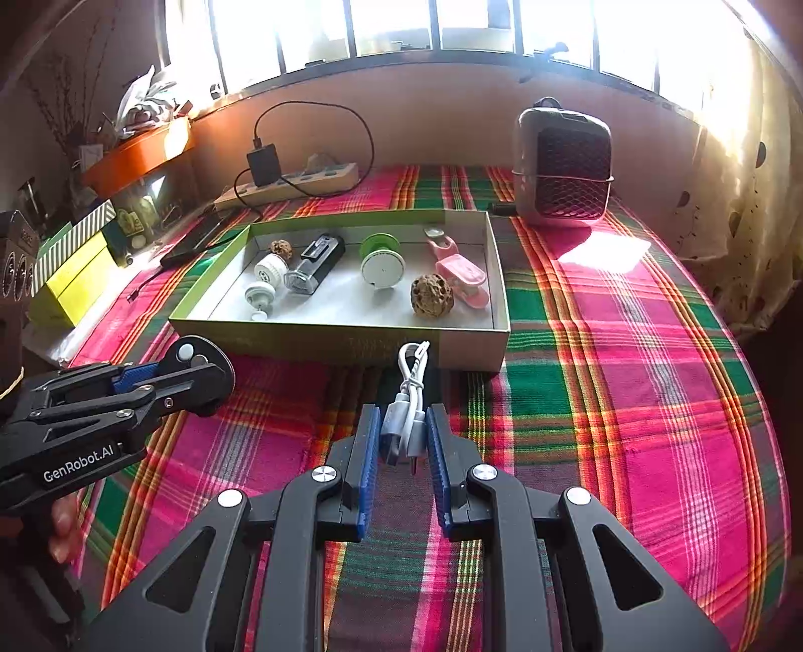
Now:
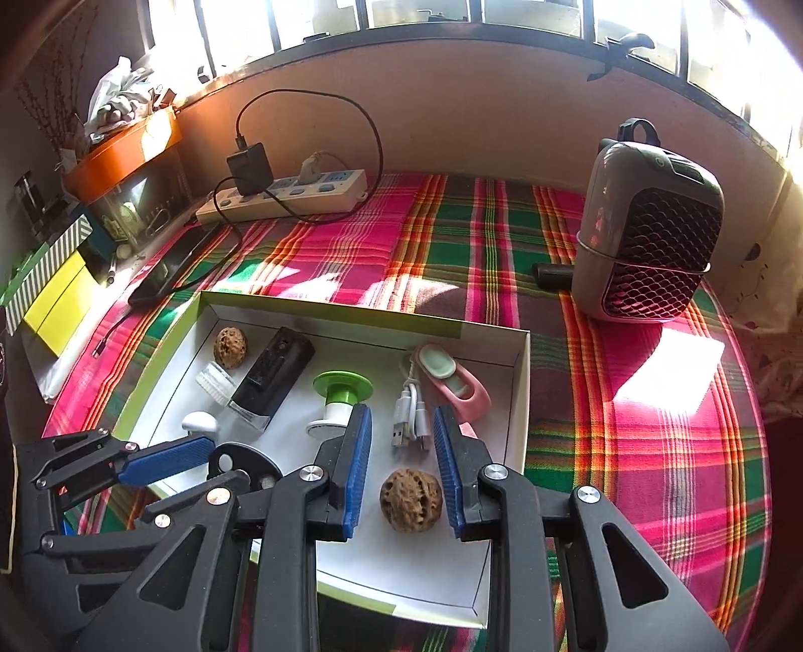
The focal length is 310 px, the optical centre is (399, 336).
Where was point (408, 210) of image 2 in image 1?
[394, 185]
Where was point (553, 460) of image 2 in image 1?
[523, 285]
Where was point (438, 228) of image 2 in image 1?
[418, 193]
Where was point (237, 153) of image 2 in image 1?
[254, 150]
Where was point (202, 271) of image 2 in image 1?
[231, 233]
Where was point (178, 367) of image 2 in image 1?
[229, 277]
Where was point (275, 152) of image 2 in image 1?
[281, 155]
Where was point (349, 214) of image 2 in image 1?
[349, 191]
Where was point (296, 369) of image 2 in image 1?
[335, 256]
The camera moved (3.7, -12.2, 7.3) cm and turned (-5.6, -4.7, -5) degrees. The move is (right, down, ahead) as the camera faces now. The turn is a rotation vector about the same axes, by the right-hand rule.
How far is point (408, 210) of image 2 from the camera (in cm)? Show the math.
Same point in image 1: (394, 185)
Lens distortion: too large to triangulate
Estimated depth ≈ 32.0 cm
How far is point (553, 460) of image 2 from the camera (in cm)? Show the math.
Same point in image 1: (523, 285)
Lens distortion: too large to triangulate
Estimated depth ≈ 14.5 cm
